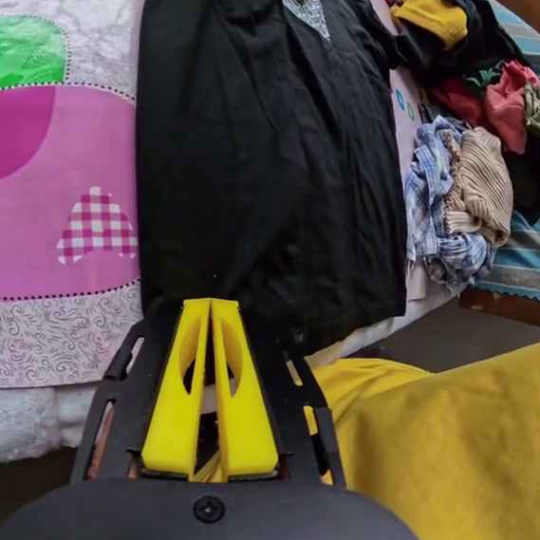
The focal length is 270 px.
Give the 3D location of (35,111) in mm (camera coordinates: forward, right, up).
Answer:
(98, -123, 100)

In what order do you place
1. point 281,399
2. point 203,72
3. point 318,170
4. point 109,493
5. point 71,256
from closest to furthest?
point 109,493, point 281,399, point 71,256, point 203,72, point 318,170

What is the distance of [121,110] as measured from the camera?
0.133m

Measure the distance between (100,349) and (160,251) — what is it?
69 millimetres

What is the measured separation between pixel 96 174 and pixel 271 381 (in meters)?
0.142

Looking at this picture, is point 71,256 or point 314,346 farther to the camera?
point 314,346

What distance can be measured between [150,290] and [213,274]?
45 mm

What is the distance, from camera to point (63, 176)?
0.113m

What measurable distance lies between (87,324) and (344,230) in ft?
0.872

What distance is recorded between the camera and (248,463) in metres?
0.056

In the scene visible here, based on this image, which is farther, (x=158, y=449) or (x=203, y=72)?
(x=203, y=72)

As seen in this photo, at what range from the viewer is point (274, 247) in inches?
8.55

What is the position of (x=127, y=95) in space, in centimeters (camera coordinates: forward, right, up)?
(13.5, -8.1, 11.6)

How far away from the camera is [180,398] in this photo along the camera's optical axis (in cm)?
7.0

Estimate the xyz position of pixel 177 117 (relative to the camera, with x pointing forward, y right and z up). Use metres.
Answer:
(0.152, -0.053, 0.101)

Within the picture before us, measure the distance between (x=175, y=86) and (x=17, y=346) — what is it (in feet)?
0.622

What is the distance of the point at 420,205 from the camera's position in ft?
1.563

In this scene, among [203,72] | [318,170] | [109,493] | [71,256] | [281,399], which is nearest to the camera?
[109,493]

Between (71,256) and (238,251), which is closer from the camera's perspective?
(71,256)

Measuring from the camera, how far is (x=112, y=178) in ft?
0.435

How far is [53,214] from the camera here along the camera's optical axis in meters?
0.111

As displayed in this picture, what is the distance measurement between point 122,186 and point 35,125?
0.066 metres

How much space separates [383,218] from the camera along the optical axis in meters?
0.382
